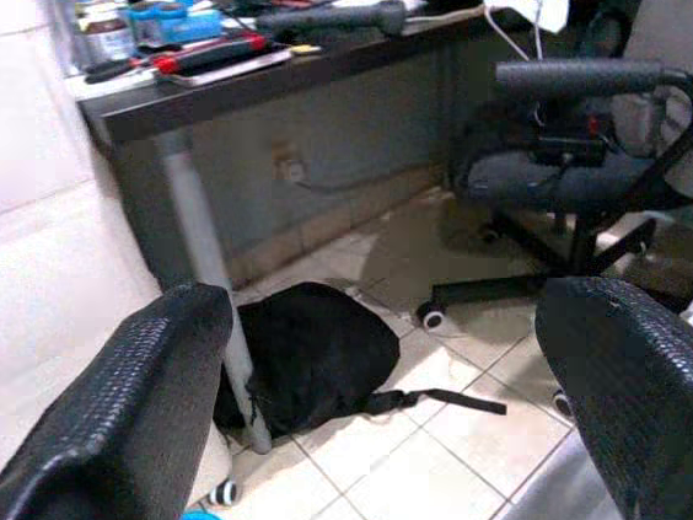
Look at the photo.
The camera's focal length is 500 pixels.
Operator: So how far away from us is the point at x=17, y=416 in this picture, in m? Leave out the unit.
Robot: 0.556
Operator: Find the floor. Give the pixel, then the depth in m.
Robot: x=447, y=444, 0.893 m
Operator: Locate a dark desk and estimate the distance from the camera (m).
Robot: x=315, y=66, 0.569 m
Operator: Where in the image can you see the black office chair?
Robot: x=570, y=172
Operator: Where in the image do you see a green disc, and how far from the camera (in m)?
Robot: Not in view
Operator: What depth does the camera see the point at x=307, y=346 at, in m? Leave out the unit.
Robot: 0.940
